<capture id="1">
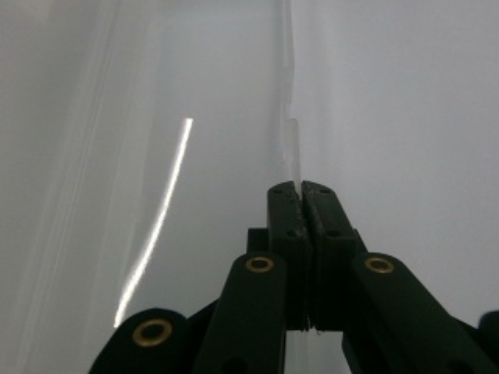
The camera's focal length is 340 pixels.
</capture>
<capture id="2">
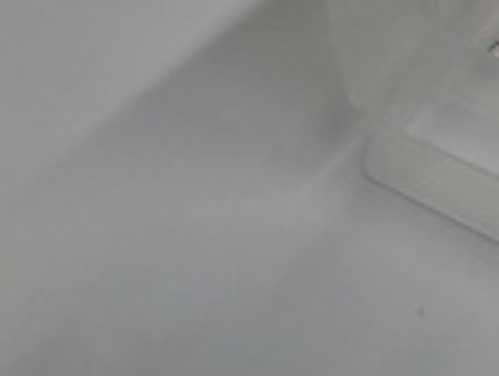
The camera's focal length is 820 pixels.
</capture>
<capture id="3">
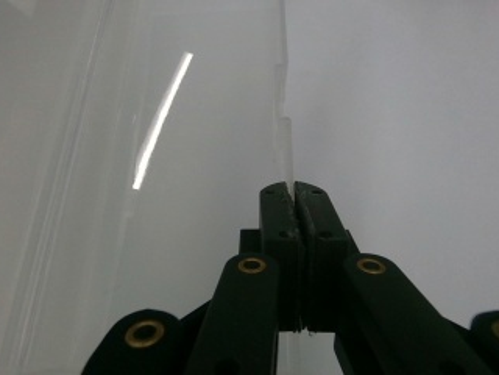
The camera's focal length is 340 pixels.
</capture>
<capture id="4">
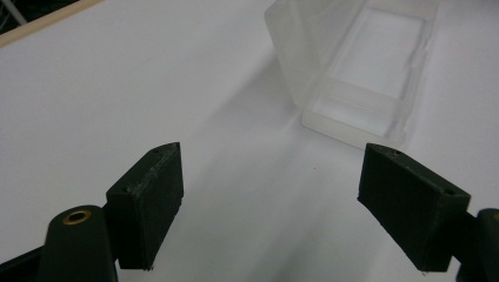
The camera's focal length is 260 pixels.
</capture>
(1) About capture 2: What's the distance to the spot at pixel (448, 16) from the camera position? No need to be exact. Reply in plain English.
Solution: The distance between the lens and the spot at pixel (448, 16) is 27 centimetres.
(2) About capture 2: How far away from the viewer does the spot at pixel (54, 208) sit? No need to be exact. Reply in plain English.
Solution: The camera sees the spot at pixel (54, 208) at a depth of 21 centimetres.
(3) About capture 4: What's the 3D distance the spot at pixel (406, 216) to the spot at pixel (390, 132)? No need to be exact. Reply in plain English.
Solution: Measured point to point, the spot at pixel (406, 216) and the spot at pixel (390, 132) are 14 centimetres apart.
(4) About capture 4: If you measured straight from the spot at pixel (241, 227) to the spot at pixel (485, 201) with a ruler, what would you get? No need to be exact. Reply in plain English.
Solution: Measured point to point, the spot at pixel (241, 227) and the spot at pixel (485, 201) are 16 centimetres apart.
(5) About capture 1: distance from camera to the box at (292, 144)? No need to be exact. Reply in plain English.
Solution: Relative to the camera, the box at (292, 144) sits at a depth of 14 centimetres.
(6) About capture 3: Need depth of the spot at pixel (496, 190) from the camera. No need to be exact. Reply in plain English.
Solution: Measured from the camera, the spot at pixel (496, 190) is 16 centimetres away.
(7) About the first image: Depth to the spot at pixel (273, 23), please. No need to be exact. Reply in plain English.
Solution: The distance between the camera and the spot at pixel (273, 23) comes out to 17 centimetres.
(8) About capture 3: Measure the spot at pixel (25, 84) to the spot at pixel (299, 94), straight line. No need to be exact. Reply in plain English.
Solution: As the crow flies, the spot at pixel (25, 84) to the spot at pixel (299, 94) is 20 centimetres.
